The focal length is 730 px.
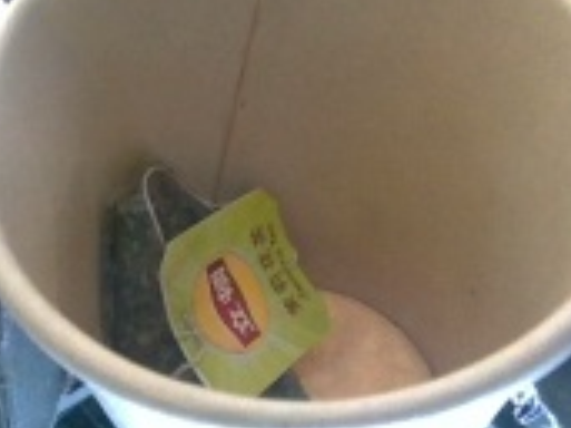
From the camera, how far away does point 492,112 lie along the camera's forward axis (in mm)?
104

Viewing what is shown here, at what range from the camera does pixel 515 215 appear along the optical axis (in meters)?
0.10

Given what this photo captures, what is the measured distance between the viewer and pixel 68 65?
0.10 metres

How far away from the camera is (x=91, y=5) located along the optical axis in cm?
10.4

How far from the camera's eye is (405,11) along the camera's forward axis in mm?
113

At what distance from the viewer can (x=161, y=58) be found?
119mm

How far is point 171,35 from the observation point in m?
0.12

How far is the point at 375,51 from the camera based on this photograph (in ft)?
0.40

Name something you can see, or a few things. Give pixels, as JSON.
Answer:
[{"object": "yellow-tagged teabag", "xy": [228, 299]}, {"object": "paper cup", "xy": [305, 172]}]
